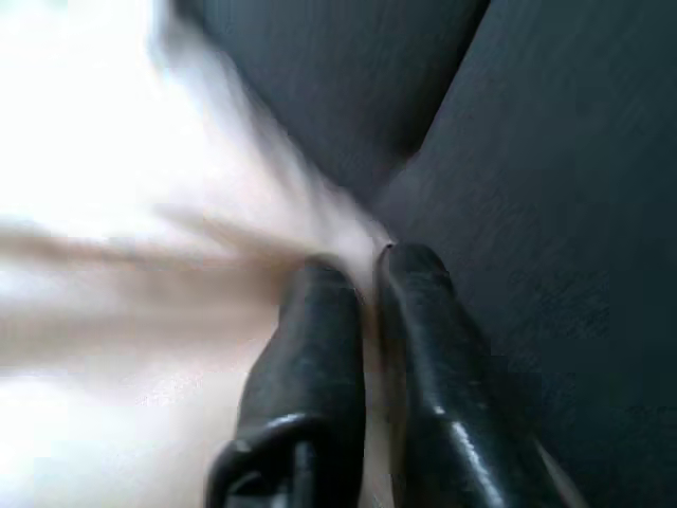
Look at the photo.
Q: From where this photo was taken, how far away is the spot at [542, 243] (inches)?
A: 5.2 in.
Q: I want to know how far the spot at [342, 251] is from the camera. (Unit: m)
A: 0.108 m.
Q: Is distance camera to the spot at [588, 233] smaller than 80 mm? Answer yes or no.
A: No.
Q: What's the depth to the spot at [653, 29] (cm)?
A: 9.7 cm.
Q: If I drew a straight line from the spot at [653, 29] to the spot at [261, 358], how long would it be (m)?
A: 0.113 m.
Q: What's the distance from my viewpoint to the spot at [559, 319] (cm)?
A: 13.4 cm.
